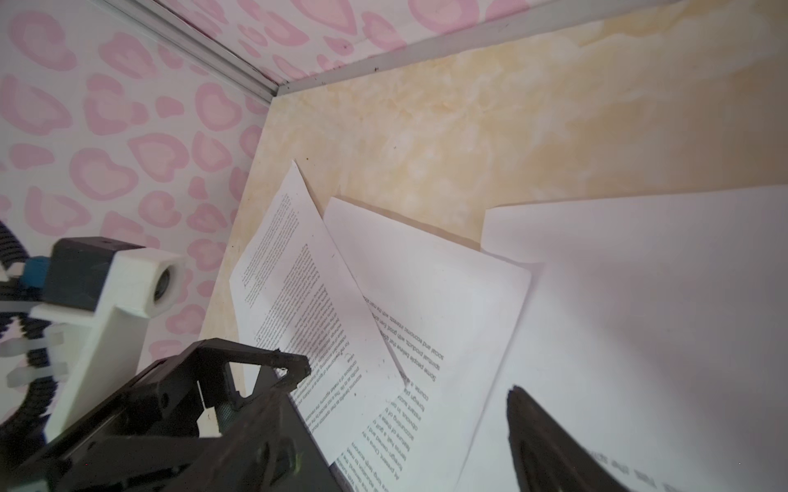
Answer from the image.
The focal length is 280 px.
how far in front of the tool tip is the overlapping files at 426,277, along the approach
9.4 centimetres

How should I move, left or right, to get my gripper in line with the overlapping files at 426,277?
Right

